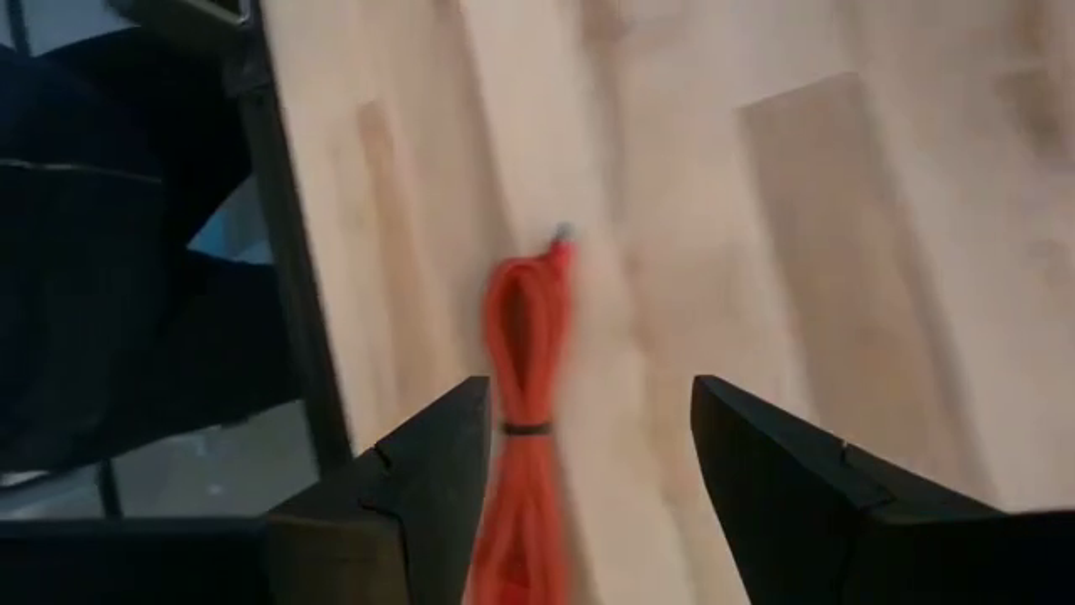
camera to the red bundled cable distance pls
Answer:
20.3 cm
